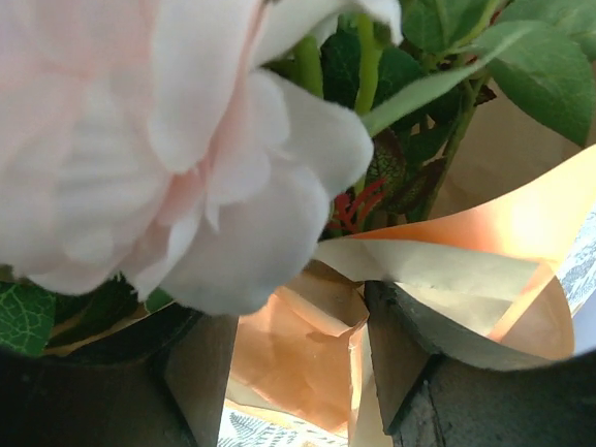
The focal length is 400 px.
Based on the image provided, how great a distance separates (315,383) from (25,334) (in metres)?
0.102

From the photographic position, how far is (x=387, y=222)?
5.04 inches

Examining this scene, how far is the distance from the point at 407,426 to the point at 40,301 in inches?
3.65

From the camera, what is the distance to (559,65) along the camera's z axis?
0.329 feet

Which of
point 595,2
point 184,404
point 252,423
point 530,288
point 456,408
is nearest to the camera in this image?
point 456,408

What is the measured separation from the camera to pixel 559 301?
0.160m

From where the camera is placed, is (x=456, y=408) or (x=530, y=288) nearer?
(x=456, y=408)

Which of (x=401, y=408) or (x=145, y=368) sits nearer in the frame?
(x=145, y=368)

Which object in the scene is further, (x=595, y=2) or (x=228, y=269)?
(x=595, y=2)

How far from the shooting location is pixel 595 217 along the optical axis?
1.474 feet

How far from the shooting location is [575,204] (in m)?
0.126

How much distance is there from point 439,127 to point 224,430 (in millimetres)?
221

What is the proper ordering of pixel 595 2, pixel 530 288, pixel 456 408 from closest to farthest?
pixel 456 408 → pixel 595 2 → pixel 530 288

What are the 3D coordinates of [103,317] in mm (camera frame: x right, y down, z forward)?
(-59, 28, 122)

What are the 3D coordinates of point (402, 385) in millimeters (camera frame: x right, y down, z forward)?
(24, 37, 91)

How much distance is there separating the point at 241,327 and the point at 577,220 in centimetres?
12.4

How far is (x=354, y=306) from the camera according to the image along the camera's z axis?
0.137 meters

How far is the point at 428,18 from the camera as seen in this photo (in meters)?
0.099

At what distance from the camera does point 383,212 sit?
0.418 feet

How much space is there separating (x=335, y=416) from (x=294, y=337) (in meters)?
0.043

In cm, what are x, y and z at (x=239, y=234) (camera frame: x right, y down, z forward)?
(-0.9, 0.2, 5.9)

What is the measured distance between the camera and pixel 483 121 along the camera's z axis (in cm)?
14.2

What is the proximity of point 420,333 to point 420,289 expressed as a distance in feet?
0.164
